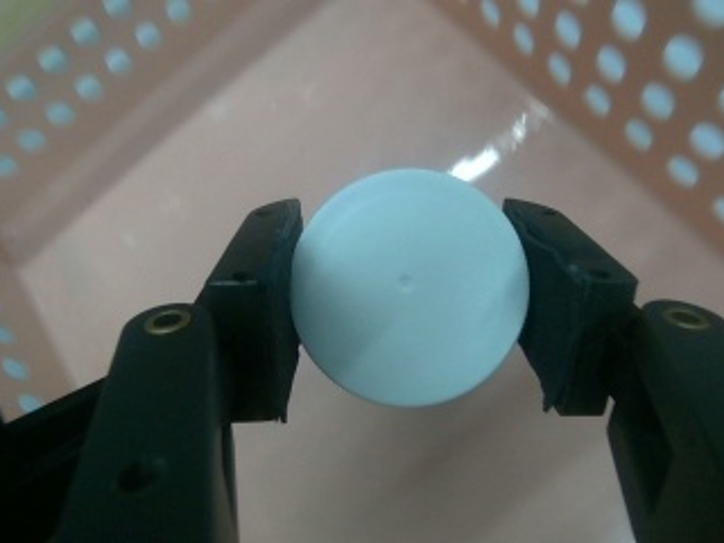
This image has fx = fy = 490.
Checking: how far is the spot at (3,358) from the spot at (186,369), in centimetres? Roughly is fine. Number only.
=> 14
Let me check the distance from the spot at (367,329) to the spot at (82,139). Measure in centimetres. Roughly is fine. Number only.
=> 17
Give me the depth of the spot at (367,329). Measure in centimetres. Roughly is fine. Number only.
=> 9
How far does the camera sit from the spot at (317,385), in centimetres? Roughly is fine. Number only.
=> 16
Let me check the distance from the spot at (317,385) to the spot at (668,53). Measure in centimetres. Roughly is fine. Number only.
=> 13
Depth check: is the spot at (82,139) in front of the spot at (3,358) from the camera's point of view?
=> no
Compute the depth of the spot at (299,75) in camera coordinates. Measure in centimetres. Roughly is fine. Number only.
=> 19
